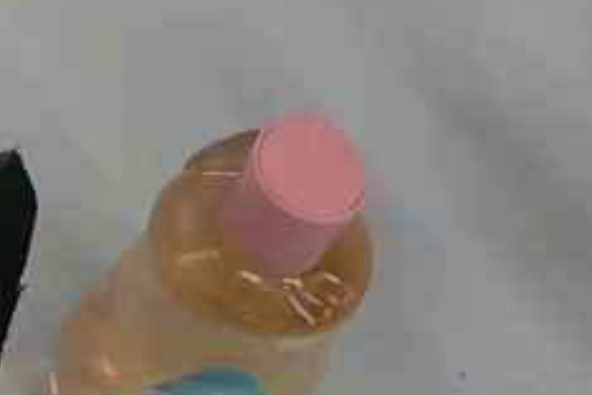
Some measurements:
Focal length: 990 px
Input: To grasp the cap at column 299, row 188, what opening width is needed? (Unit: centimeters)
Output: 3.8 centimeters
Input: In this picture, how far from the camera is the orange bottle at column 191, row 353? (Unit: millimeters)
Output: 272 millimeters
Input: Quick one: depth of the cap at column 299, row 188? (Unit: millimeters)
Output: 237 millimeters
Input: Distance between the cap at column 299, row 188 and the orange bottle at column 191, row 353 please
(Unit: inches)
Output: 2.7 inches
